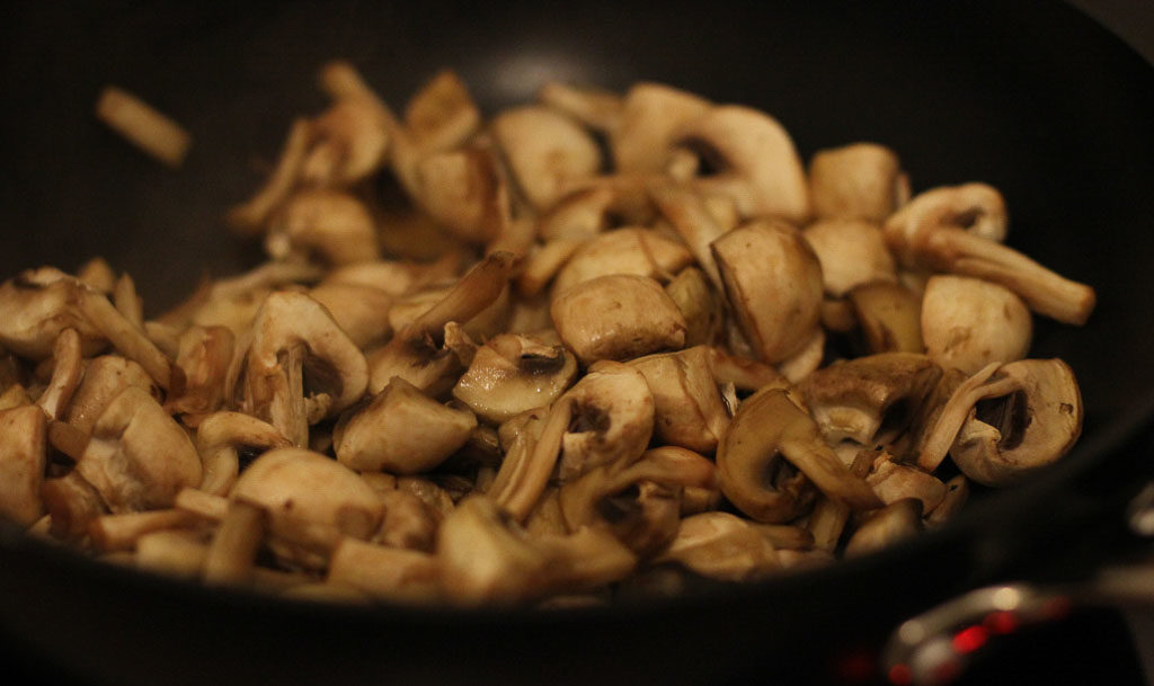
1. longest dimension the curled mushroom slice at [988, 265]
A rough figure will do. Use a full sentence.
Based on the photo, the length of the curled mushroom slice at [988, 265] is estimated at 0.05 m.
